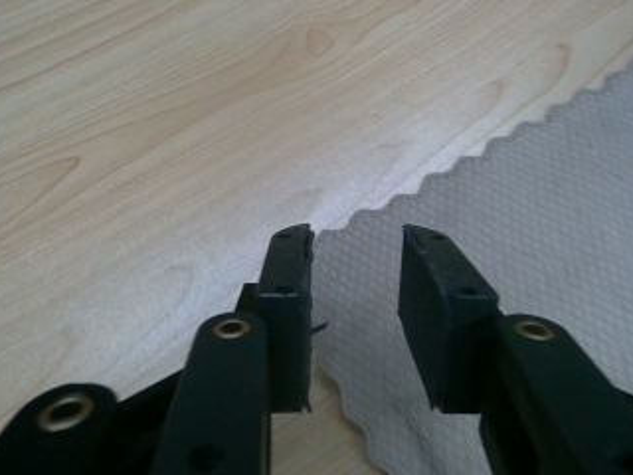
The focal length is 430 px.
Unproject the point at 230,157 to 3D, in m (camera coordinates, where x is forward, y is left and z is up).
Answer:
(0.159, 0.032, 0.030)

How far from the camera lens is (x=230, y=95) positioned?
169 mm

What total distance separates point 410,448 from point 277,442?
38 mm

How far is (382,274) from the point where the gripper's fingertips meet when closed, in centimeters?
2.8

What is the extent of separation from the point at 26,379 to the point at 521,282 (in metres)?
0.160

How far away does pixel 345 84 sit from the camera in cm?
16.9

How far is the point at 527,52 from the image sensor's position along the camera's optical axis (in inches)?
6.69

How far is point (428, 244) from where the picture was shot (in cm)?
9.5

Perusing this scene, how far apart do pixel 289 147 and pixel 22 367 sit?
115mm

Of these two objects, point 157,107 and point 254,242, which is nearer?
point 254,242

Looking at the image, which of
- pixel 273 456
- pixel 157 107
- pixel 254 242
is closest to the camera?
pixel 273 456

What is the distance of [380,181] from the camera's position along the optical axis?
0.153 meters

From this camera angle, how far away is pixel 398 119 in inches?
6.36

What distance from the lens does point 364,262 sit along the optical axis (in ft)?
0.450

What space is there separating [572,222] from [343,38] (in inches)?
4.44

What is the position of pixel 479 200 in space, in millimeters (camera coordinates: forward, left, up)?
(148, -56, 13)

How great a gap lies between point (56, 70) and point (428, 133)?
0.510 feet

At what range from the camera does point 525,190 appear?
0.148 metres

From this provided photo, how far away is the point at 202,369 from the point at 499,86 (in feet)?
0.509

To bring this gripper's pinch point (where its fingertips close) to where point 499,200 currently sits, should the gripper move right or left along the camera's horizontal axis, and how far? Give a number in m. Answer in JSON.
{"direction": "right", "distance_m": 0.054}

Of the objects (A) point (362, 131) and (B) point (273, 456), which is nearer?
(B) point (273, 456)

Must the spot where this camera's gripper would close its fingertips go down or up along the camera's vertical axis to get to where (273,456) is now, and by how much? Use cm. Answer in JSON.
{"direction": "down", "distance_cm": 5.5}

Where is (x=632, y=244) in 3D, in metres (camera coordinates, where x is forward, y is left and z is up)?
(0.140, -0.103, -0.002)

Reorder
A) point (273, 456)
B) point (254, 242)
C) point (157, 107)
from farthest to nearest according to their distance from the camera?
point (157, 107)
point (254, 242)
point (273, 456)

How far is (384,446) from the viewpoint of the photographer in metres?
0.122

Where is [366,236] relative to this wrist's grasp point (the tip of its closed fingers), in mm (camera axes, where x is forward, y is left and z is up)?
(29, -7, 8)

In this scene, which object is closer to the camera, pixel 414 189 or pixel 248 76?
pixel 414 189
